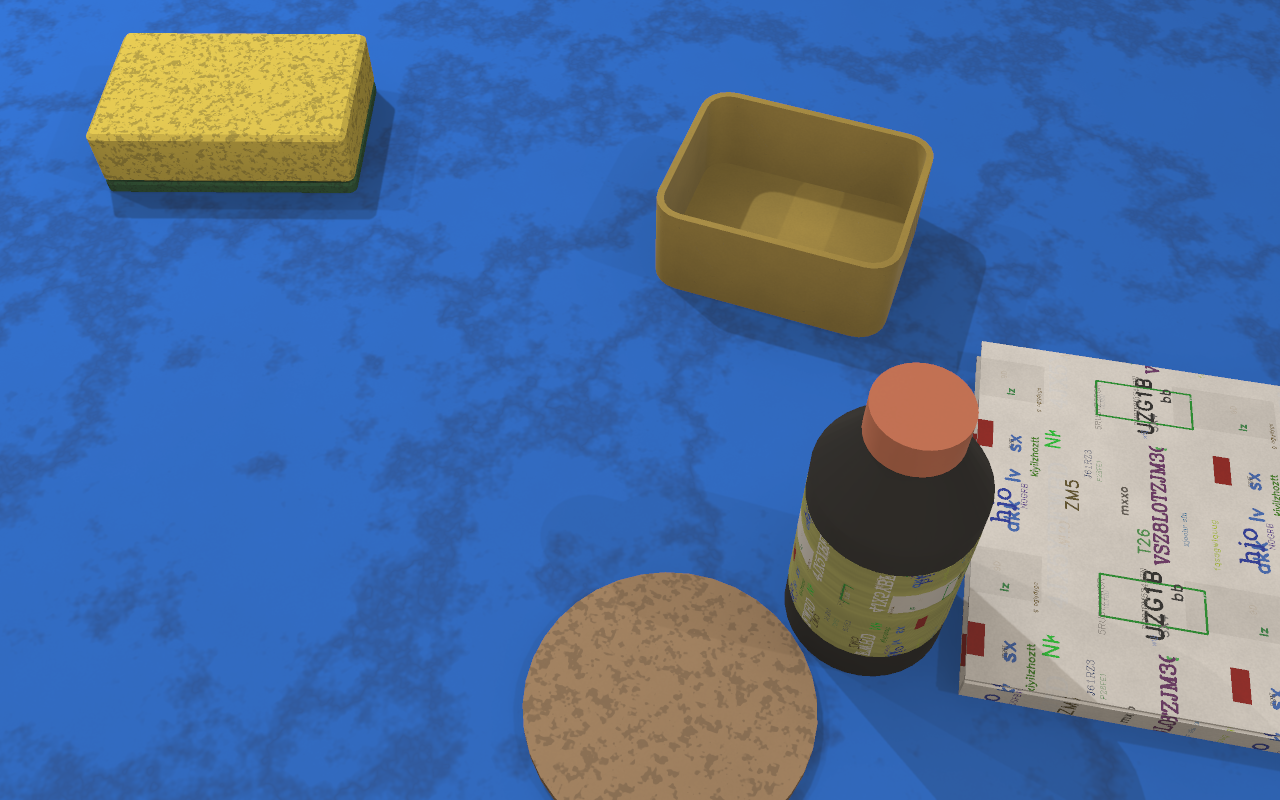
closer to camera (the bottle seen at (889, 522) vs the coaster seen at (669, 696)):
bottle
depth at the sponge seen at (235, 113) (inches):
21
shallower of the tray seen at (792, 201) and the spot at (793, 631):
spot at (793, 631)
depth of the spot at (1166, 507) (inches):
18
